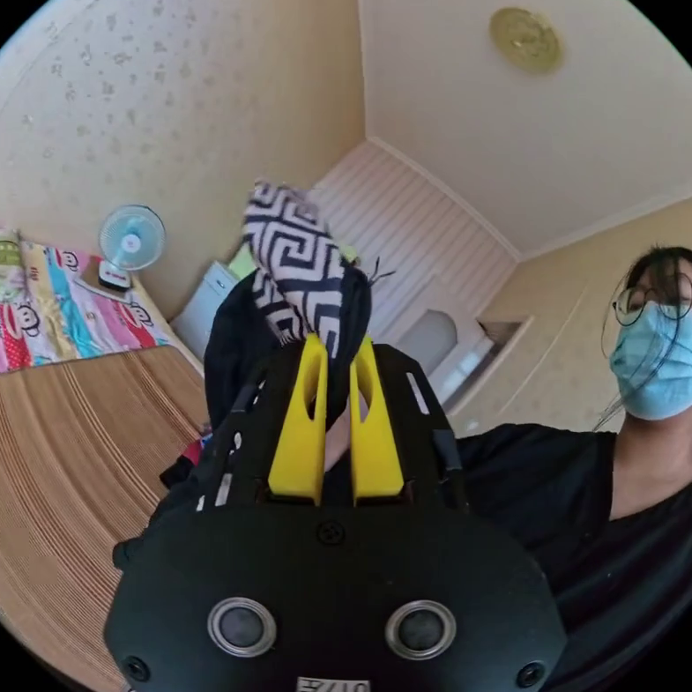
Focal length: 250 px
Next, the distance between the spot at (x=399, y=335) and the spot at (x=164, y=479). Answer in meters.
2.09
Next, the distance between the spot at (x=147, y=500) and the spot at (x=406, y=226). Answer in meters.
2.73
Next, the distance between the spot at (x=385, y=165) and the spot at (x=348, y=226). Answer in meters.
0.89
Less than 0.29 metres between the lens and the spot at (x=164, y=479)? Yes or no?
No.
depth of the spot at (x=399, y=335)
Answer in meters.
2.31
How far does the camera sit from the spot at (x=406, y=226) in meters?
2.31
